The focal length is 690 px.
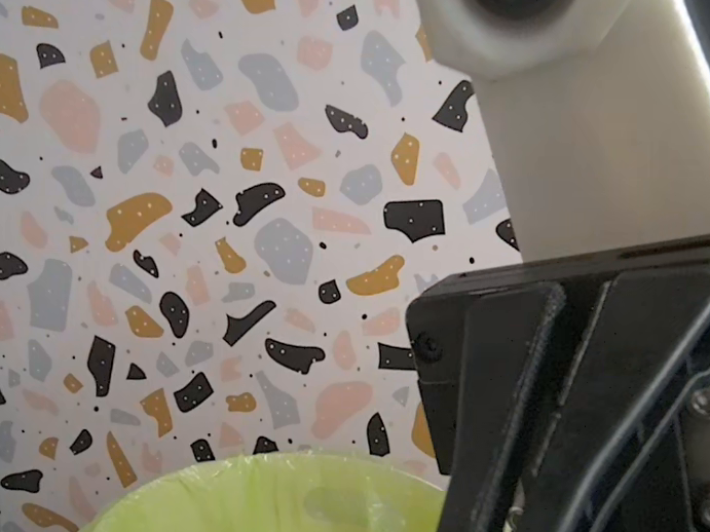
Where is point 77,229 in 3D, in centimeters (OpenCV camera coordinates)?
(-26.8, -2.6, 70.6)

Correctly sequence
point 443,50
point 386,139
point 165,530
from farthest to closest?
1. point 386,139
2. point 165,530
3. point 443,50

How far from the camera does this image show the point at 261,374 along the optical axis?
68.8cm

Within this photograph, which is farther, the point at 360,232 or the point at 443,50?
the point at 360,232

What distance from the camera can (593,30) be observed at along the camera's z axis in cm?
11.3

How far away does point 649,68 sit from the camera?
11.9cm

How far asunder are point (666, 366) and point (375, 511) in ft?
1.454

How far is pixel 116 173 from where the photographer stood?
695 mm

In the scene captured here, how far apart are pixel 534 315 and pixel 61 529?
756mm

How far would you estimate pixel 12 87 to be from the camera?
702 millimetres

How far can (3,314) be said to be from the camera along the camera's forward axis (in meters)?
0.725

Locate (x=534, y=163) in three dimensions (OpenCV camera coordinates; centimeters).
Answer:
(3.5, -1.7, 13.8)

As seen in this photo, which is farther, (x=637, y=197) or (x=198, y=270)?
(x=198, y=270)

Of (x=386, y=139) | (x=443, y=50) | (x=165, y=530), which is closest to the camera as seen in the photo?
(x=443, y=50)

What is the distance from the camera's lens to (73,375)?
721 mm

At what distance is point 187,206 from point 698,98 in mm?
609

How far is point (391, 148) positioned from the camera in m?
0.655

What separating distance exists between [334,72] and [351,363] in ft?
0.817

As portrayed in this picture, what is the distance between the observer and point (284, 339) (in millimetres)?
682

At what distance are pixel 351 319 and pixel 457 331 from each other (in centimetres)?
52.1

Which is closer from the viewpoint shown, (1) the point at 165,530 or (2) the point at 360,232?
(1) the point at 165,530

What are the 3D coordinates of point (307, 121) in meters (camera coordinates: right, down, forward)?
(-0.041, -0.116, 0.665)

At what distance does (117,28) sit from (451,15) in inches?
24.66
